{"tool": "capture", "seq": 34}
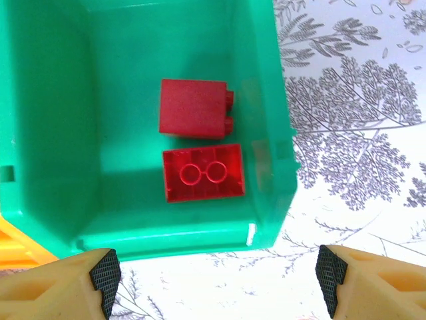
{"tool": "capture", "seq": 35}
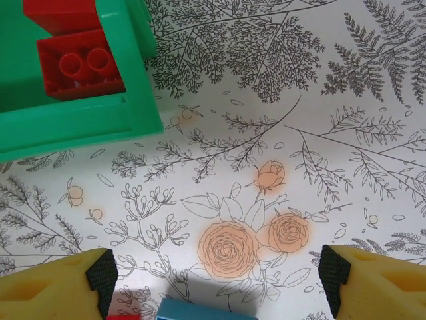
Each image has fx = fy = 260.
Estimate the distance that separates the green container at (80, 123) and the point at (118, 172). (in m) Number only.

0.05

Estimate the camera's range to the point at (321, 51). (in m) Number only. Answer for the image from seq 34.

0.18

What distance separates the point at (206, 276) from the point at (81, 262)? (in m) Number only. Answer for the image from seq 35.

0.11

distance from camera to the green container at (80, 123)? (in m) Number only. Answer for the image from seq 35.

0.13

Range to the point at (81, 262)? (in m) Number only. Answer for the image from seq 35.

0.08

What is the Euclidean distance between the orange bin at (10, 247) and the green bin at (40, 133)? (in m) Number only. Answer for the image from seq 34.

0.07

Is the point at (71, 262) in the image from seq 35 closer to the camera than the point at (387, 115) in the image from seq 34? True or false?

true

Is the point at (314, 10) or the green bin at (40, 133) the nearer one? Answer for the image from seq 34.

green bin at (40, 133)

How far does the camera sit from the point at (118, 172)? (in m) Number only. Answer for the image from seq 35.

0.17

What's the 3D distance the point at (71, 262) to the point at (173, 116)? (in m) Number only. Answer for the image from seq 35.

0.11

